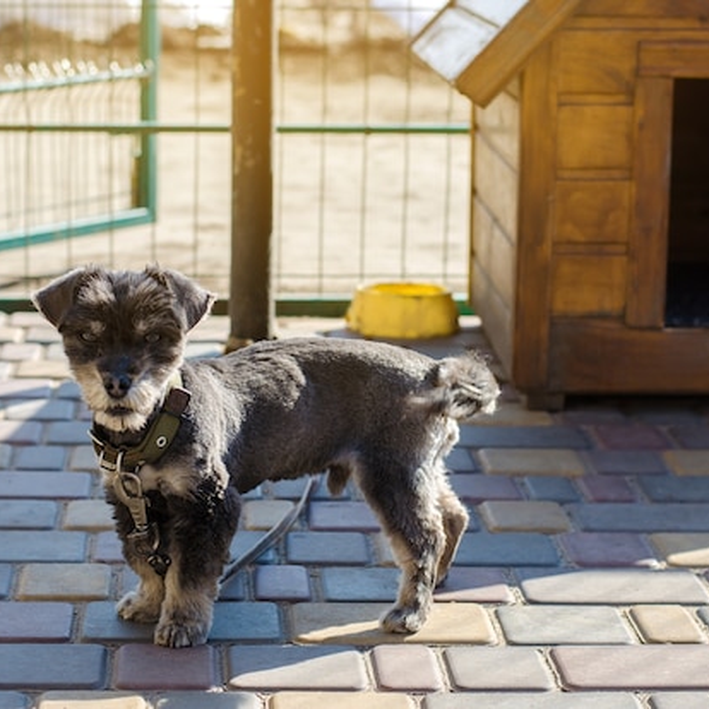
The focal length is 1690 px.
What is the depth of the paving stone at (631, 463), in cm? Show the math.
Endpoints: (591, 462), (664, 462)
Physical size ≈ 26.7 cm
Size in the image = 664 − 591 = 73 px
Distance = focal length × physical size ÷ size in the image = 1690 × 26.7 ÷ 73 = 618.1 cm
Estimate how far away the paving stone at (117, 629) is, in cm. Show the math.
Endpoints: (82, 626), (152, 626)
Physical size ≈ 19.5 cm
Size in the image = 152 − 82 = 70 px
Distance = focal length × physical size ÷ size in the image = 1690 × 19.5 ÷ 70 = 470.8 cm
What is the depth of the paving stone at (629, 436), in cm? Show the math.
Endpoints: (592, 436), (665, 436)
Physical size ≈ 28.0 cm
Size in the image = 665 − 592 = 73 px
Distance = focal length × physical size ÷ size in the image = 1690 × 28.0 ÷ 73 = 648.2 cm
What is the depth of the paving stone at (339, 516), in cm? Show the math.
Endpoints: (308, 519), (377, 519)
Physical size ≈ 23.0 cm
Size in the image = 377 − 308 = 69 px
Distance = focal length × physical size ÷ size in the image = 1690 × 23.0 ÷ 69 = 563.3 cm
